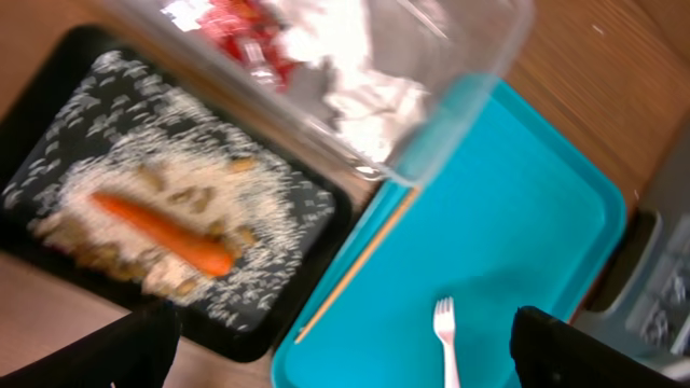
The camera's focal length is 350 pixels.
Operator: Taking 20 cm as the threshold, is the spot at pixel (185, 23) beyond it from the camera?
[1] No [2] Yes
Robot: 2
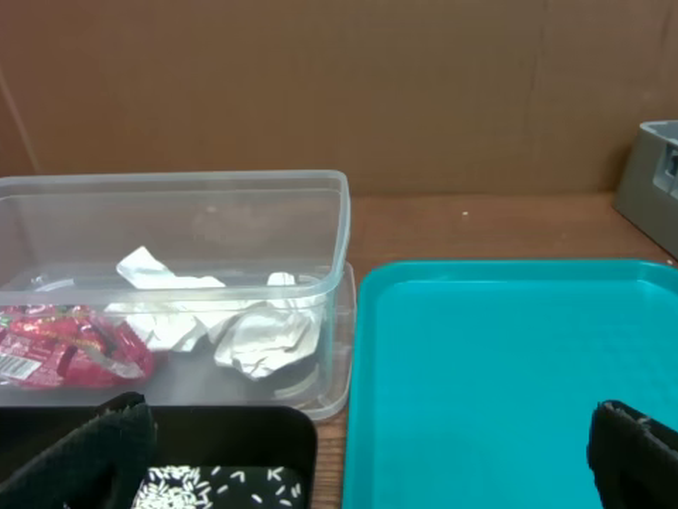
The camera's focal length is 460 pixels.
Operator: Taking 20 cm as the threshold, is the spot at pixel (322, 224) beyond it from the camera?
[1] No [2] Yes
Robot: 2
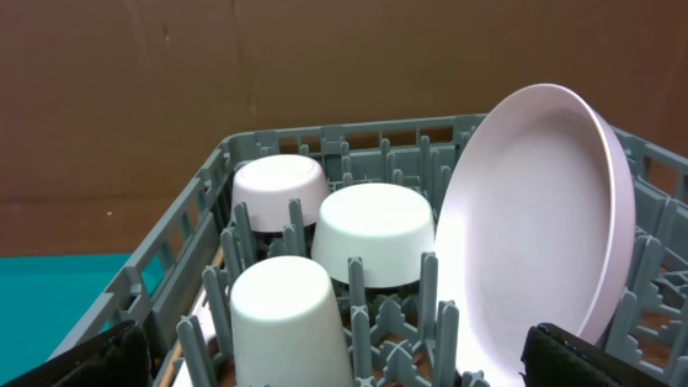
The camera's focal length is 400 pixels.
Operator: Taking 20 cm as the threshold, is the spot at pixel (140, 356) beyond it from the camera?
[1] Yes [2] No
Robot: 2
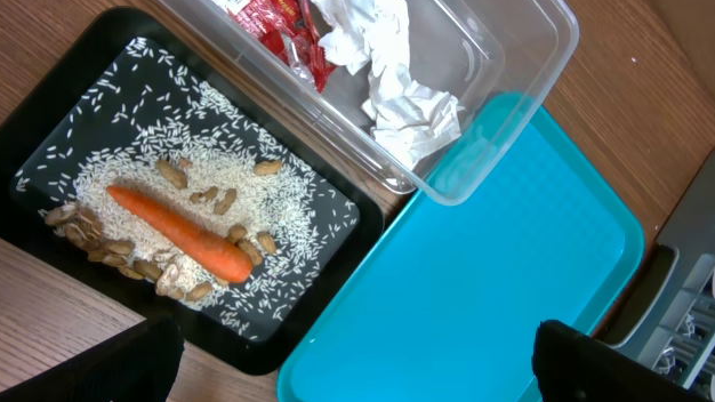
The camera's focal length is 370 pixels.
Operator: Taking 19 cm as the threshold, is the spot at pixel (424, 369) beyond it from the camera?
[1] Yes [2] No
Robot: 1
